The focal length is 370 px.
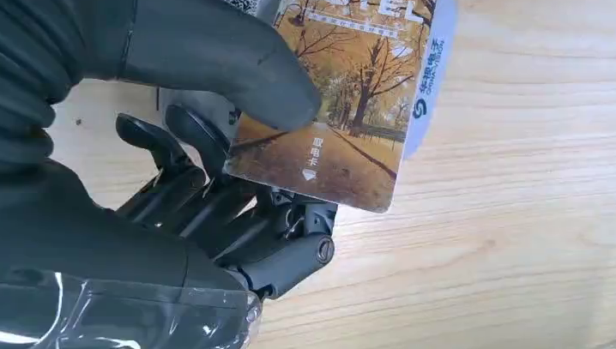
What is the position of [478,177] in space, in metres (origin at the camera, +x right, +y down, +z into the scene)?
(0.107, 0.002, 0.234)

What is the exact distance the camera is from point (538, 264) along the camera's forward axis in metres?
0.282

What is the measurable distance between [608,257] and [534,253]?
0.246 ft

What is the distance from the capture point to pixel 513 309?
29.7 centimetres

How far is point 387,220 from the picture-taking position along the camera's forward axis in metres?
0.230

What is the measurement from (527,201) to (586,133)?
56 millimetres

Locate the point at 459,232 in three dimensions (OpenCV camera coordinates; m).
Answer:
(0.102, 0.039, 0.250)

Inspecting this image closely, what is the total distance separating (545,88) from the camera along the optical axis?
21.9 cm

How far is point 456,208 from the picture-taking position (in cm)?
24.0

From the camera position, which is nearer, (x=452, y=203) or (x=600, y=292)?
(x=452, y=203)

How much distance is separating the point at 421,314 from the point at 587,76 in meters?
0.190

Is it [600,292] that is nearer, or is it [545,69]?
[545,69]

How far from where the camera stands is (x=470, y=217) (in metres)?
0.246

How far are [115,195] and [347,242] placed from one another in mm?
136

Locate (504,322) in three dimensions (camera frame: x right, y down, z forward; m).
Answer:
(0.159, 0.120, 0.300)

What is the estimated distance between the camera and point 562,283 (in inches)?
11.72

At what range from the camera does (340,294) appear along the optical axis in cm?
24.7

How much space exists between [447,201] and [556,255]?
120 mm

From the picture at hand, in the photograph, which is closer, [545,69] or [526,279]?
[545,69]

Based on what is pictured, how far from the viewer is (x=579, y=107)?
0.754 feet
